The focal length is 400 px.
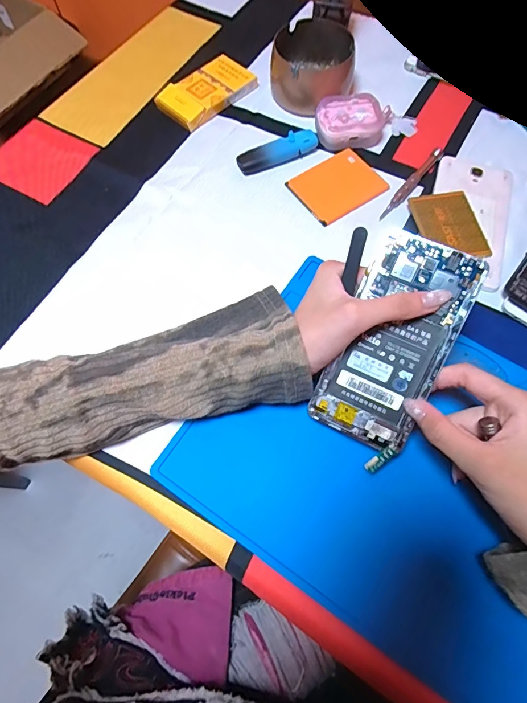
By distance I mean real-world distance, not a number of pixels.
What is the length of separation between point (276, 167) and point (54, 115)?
25.5cm

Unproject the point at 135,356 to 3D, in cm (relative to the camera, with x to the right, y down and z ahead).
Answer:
(-8.8, 0.4, 27.5)

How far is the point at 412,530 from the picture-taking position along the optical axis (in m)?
0.282

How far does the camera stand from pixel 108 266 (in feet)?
1.241

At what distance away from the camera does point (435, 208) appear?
0.373m

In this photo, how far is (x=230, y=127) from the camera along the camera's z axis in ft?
1.417

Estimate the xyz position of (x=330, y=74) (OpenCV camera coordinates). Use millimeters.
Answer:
(69, -284, 414)

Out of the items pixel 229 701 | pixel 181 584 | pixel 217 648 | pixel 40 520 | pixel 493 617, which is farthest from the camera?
pixel 40 520

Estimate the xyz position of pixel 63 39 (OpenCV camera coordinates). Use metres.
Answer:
(-0.402, -0.626, 0.809)

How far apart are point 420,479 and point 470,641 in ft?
0.328

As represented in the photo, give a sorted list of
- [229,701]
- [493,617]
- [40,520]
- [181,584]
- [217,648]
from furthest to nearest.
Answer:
[40,520] → [181,584] → [217,648] → [229,701] → [493,617]

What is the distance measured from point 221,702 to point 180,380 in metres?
0.279

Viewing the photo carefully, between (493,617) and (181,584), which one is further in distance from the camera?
(181,584)

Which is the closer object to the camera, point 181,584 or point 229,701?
point 229,701

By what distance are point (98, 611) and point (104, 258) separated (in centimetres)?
34.6

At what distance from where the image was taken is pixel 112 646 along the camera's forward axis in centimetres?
37.5

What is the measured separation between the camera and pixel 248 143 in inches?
16.72

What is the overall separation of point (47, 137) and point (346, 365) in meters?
0.390

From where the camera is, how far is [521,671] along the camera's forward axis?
24.5cm

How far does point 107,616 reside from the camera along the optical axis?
396 millimetres

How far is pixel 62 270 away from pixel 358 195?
286mm

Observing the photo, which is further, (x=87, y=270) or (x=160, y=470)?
(x=87, y=270)

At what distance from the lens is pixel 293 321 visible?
0.276 metres
